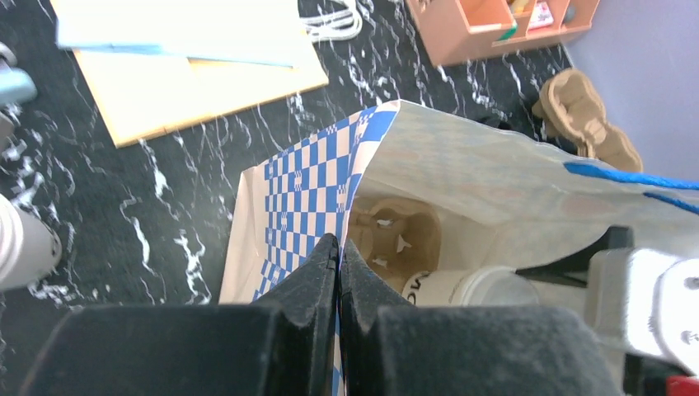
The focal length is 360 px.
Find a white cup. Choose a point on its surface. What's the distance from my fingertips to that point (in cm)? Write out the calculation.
Where the fingertips would meet: pixel (337, 244), depth ≈ 14.9 cm
White cup: pixel (489, 285), depth ≈ 29.4 cm
Forward = object depth - fingertip depth = 29.4 - 14.9 = 14.5 cm
Right of the fingertips ≈ 12.4 cm
Down from the fingertips ≈ 5.2 cm
Straight-line distance = √(forward² + right² + down²) = √(14.5² + 12.4² + 5.2²) = 19.8 cm
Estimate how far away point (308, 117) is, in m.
0.47
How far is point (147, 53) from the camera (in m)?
0.40
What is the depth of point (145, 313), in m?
0.03
